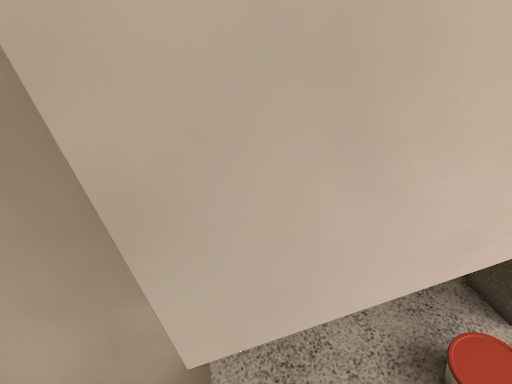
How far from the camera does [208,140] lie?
218 mm

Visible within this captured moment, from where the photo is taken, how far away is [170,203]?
0.24m

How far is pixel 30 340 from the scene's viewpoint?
489 millimetres

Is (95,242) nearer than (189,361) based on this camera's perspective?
No

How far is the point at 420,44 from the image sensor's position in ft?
0.72

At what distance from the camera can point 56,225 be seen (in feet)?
1.28

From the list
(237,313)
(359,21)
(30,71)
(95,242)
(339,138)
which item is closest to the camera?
(30,71)

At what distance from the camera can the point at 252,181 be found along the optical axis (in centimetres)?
24.8

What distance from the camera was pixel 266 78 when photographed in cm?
20.5

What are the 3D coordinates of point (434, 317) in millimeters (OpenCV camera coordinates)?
(333, 234, 574)

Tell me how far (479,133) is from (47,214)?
480mm

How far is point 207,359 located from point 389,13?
1.300 feet

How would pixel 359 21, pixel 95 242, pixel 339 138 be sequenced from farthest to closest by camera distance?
pixel 95 242 > pixel 339 138 > pixel 359 21

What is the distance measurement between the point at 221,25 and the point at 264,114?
0.06m

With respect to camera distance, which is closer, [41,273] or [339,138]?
[339,138]

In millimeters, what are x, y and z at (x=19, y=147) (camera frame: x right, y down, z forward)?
(-252, -47, 328)

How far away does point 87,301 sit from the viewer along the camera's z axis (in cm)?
47.5

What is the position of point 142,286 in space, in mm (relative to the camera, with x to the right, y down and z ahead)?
(-103, 86, 280)

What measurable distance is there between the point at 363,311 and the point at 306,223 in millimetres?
405

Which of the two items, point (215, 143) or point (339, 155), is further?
point (339, 155)

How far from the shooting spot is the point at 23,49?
0.16m

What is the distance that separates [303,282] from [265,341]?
10.9cm

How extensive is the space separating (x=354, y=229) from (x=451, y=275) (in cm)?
21.5
